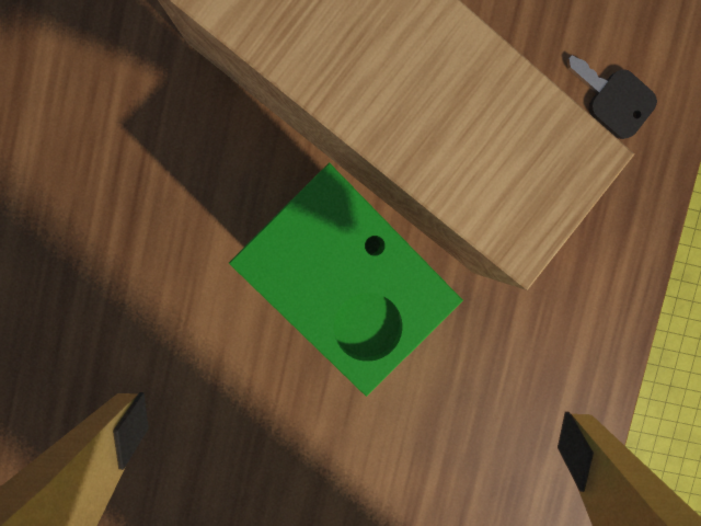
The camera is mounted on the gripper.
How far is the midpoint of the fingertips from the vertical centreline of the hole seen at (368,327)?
0.016 meters

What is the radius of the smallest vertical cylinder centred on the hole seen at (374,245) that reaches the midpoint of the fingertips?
0.042 meters

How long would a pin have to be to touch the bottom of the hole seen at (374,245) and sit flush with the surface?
0.013 meters

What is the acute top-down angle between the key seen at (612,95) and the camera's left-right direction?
38°

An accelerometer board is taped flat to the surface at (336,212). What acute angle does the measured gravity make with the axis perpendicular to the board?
0°

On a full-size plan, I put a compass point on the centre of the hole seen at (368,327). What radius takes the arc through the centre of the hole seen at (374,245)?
0.028 meters

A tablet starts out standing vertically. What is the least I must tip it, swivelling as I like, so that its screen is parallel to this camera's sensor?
84°

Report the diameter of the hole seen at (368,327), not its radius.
0.024 meters

